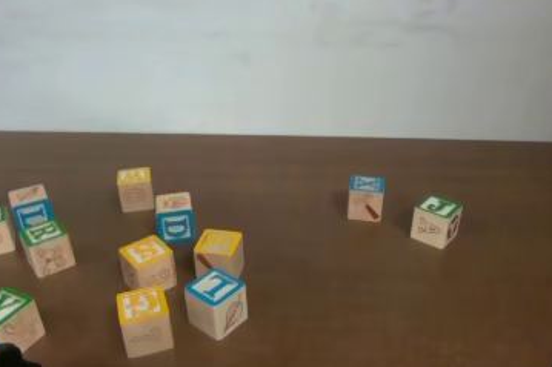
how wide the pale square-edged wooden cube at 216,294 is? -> 0.045 meters
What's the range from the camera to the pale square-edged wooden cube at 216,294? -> 0.326 meters
